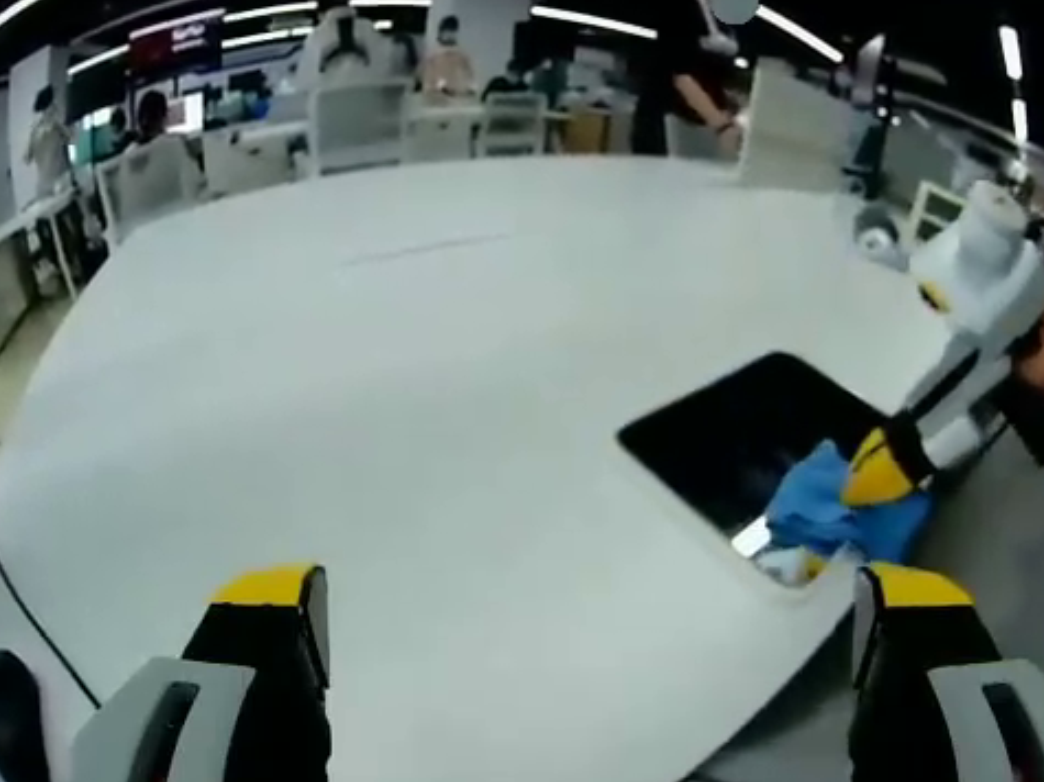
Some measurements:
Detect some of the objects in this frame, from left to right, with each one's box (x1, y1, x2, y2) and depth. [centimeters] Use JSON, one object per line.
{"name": "white office chair", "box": [202, 130, 295, 198], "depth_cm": 205.3}
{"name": "white desk", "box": [220, 121, 308, 145], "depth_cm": 211.7}
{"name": "computer monitor", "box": [226, 68, 268, 94], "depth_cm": 247.8}
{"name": "white office chair", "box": [308, 79, 409, 176], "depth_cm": 174.5}
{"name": "white office chair", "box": [402, 94, 477, 163], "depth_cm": 269.3}
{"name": "white office chair", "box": [477, 92, 547, 158], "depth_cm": 318.0}
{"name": "black tray", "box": [618, 354, 884, 536], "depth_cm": 30.8}
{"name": "white office chair", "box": [666, 114, 725, 160], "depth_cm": 164.7}
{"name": "white office chair", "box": [741, 59, 855, 193], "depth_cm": 121.3}

